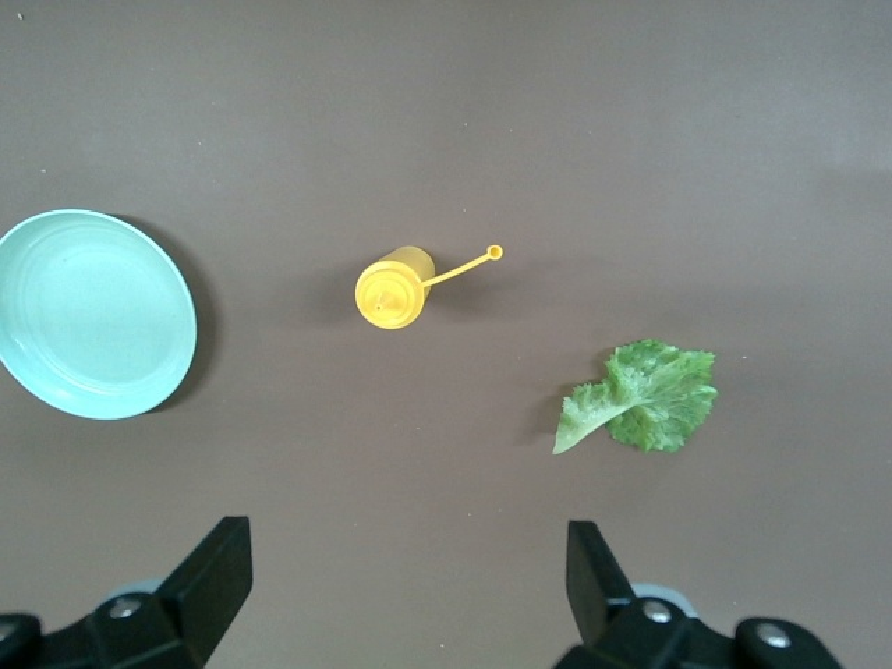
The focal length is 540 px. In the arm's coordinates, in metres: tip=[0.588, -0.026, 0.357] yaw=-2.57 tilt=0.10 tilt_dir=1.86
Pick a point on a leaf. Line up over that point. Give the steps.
Leaf: pixel (655, 396)
Where the gripper would land: (444, 320)
Error right in the image ≈ 0.199 m
Error up in the image ≈ -0.072 m
Image right, in the arm's axes = (cos(yaw), sin(yaw)) = (cos(-2.57), sin(-2.57)) = (-0.841, -0.541)
Image up, in the arm's axes = (-sin(yaw), cos(yaw)) = (0.541, -0.841)
Move = error right × image right + error up × image up = 0.199 × (-0.841, -0.541) + (-0.072) × (0.541, -0.841) = (-0.206, -0.047) m
Target = tip + move = (0.588, -0.026) + (-0.206, -0.047) = (0.382, -0.073) m
Distance to move = √((-0.206)² + (-0.047)²) = 0.211 m
Lined up before moving (within 0.02 m)? 0.211 ≥ 0.02, so no
